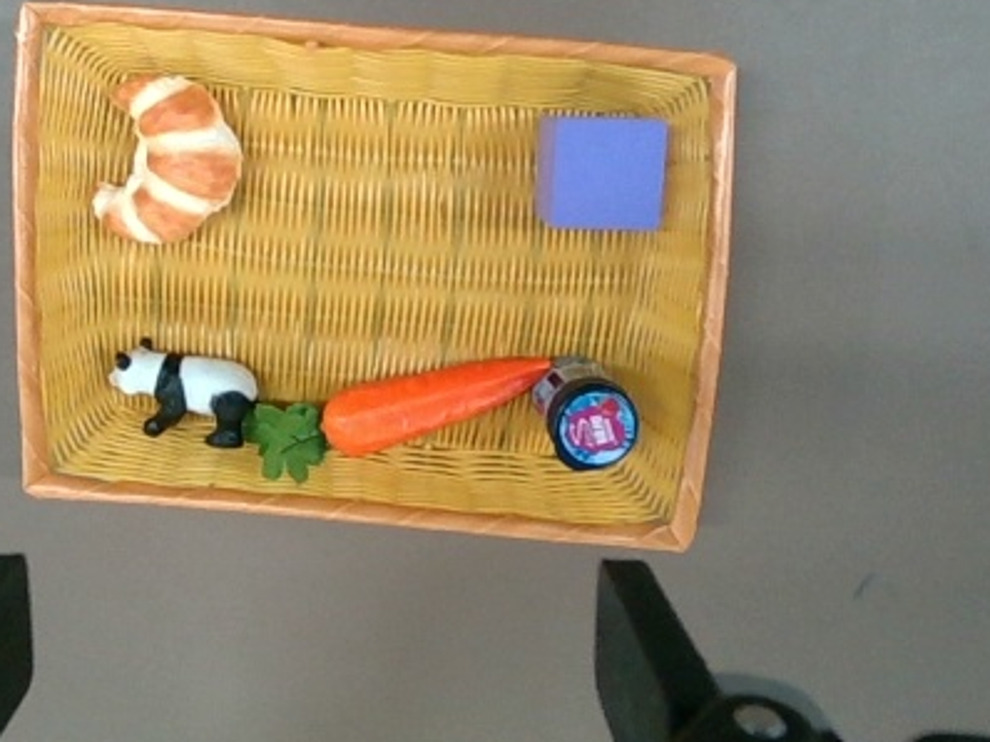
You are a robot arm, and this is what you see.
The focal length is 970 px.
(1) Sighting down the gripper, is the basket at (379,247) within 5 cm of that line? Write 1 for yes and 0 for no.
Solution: 1
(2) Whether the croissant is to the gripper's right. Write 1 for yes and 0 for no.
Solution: 0
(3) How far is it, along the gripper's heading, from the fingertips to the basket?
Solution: 43.7 cm
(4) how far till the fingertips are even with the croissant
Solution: 38.9 cm
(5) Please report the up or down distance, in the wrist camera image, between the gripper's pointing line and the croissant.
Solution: up 8.3 cm
